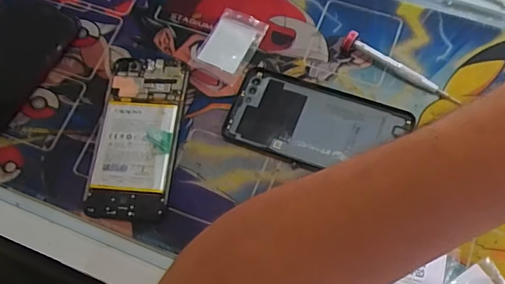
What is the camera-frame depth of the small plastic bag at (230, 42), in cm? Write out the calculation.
Edge pixels: (249, 15), (211, 75)
Physical span parallel to the image plane ≈ 6.7 cm
Apparent span = √((249 - 211)² + (75 - 15)²) = 71 px
Focal length ≈ 440 px
Distance = focal length · physical span / apparent span = 440 · 6.7 / 71 = 41.5 cm
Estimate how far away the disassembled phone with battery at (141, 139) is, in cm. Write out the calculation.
Edge pixels: (151, 59), (121, 221)
Physical span parallel to the image plane ≈ 14.1 cm
Apparent span = √((151 - 121)² + (221 - 59)²) = 165 px
Distance = focal length · physical span / apparent span = 440 · 14.1 / 165 = 37.6 cm
